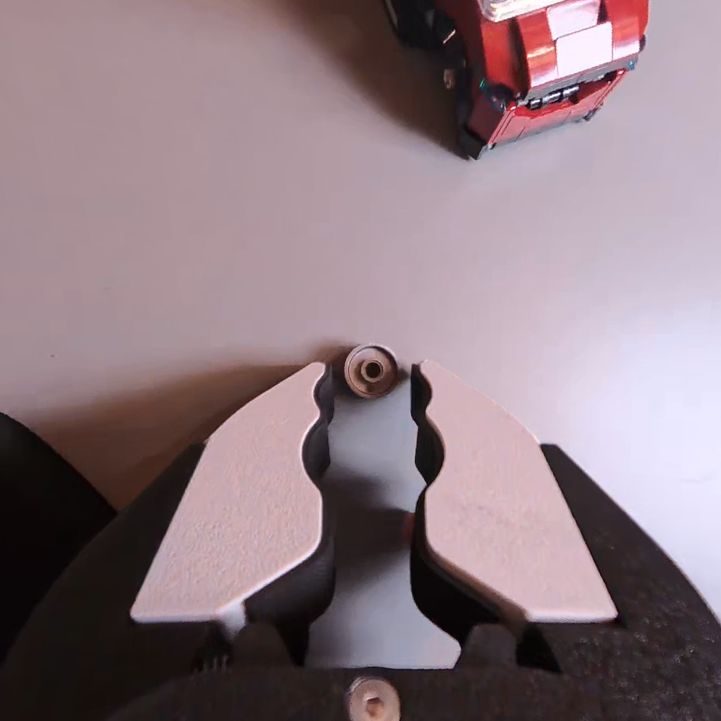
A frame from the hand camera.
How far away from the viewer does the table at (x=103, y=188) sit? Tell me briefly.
Around 15.1 centimeters.

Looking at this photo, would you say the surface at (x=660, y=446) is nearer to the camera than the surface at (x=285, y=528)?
No

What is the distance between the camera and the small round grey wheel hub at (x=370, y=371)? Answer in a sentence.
I'd say 14.3 centimeters.

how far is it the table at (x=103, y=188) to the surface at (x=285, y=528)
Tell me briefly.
~13.3 centimeters

